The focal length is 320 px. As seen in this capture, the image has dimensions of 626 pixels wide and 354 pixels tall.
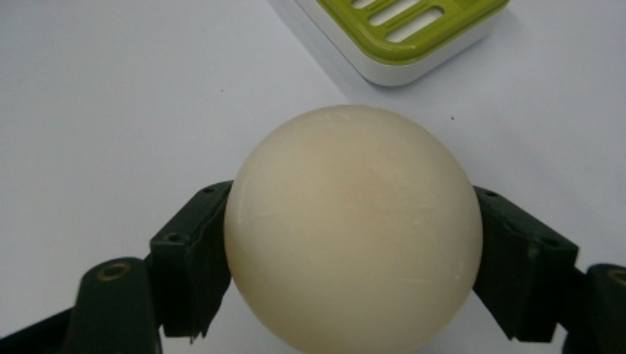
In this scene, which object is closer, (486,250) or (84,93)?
(486,250)

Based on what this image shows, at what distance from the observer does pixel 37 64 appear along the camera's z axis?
22.4cm

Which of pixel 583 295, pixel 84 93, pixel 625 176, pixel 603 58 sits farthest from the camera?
pixel 84 93

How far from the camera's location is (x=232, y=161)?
184 mm

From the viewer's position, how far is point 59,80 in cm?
21.7

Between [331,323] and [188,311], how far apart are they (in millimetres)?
30

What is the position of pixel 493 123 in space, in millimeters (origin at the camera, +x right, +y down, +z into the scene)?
(99, -29, 175)

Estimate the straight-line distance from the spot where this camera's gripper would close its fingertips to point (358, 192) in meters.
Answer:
0.043

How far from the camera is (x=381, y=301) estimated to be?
0.066 meters

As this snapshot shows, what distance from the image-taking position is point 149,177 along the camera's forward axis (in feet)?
0.611

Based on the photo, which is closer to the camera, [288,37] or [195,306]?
[195,306]

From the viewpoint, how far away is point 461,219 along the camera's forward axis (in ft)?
0.236

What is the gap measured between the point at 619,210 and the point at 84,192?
0.285 meters

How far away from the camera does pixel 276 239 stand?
70 millimetres

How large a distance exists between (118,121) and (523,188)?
0.236 m

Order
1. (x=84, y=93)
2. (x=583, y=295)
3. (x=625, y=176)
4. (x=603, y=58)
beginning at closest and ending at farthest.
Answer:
(x=583, y=295), (x=625, y=176), (x=603, y=58), (x=84, y=93)

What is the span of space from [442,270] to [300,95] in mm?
146

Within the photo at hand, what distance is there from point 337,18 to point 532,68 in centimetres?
11.6

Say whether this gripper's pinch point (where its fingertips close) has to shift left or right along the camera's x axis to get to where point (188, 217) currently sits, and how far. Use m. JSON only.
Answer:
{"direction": "left", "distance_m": 0.038}

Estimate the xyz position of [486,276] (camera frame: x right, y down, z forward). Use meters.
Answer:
(0.044, 0.025, 0.080)

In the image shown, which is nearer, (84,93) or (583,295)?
(583,295)

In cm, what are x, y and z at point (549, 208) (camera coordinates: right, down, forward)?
(11.8, 1.6, 15.8)

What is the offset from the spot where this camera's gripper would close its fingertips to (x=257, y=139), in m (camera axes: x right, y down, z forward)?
(-0.041, -0.028, 0.074)

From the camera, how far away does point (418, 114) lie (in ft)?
0.594

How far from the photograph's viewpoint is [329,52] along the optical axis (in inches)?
7.89

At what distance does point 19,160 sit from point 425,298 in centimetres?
24.8

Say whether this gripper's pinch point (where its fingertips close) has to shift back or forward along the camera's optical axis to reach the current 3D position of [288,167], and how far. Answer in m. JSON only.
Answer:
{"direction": "back", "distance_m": 0.039}
